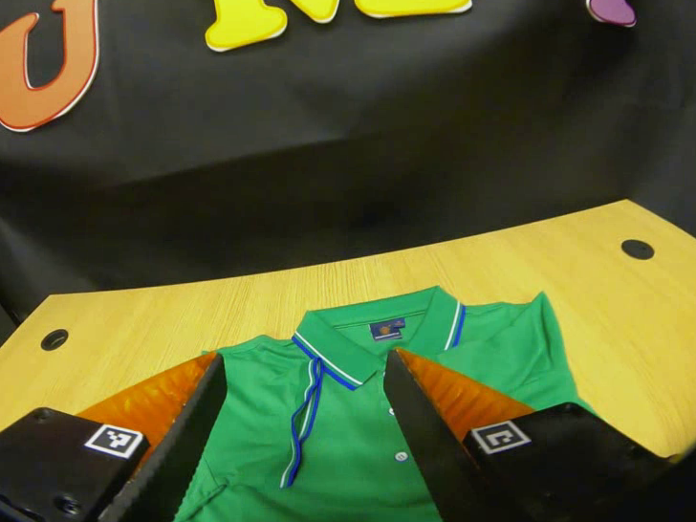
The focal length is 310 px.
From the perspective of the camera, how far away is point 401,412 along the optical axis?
12.3cm

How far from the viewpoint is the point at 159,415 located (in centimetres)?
7.6

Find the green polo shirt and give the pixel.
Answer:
(350,431)

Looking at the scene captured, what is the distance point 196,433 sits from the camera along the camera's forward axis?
86 mm

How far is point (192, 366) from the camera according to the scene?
0.390 ft

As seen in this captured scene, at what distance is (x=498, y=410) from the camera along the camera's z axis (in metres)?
0.086

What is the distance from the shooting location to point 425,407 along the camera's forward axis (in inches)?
3.91

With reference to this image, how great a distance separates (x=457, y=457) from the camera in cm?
6.8

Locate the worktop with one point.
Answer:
[646, 326]

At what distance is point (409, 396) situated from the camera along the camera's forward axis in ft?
0.384

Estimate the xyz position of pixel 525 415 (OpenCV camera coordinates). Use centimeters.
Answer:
(5.9, 5.6, 7.5)

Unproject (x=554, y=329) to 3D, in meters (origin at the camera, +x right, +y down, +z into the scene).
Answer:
(0.224, 0.084, 0.267)

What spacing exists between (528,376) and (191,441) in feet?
0.932

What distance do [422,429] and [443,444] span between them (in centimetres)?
1.8
